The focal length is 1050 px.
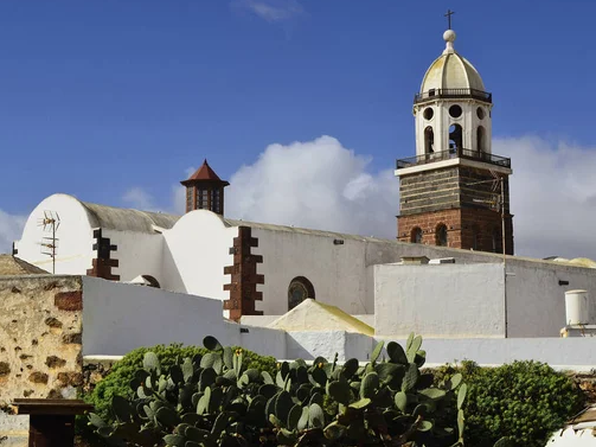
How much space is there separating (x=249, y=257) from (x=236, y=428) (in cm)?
1774

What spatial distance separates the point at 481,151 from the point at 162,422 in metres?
36.3

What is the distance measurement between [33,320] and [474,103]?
32.8 meters

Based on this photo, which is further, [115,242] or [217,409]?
[115,242]

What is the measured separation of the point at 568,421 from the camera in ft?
35.4

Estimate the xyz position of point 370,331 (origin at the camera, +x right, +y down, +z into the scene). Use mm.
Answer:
(1750, 2610, 25459)

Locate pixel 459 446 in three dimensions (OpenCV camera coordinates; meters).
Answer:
(1.51, 2.08, 9.82)

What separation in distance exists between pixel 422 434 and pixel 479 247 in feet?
116

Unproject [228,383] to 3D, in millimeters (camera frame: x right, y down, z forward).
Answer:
(-714, 1633, 10749)

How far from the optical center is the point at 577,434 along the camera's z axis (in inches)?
402

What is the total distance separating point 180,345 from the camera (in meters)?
13.9

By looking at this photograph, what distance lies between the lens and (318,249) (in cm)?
2968

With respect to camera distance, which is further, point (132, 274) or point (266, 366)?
point (132, 274)

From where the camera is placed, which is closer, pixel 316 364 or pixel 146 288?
pixel 316 364

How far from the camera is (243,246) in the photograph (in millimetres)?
27714

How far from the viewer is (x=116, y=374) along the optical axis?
42.0 feet

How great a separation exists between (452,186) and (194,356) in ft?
111

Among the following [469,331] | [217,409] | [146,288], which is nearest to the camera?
[217,409]

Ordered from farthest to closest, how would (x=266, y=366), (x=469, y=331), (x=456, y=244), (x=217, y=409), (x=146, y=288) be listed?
(x=456, y=244), (x=469, y=331), (x=146, y=288), (x=266, y=366), (x=217, y=409)

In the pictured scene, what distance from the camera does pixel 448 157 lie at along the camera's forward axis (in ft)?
146

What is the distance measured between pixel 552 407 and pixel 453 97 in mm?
34188

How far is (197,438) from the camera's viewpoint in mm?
9804

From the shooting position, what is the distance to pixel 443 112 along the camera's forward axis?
44315 millimetres
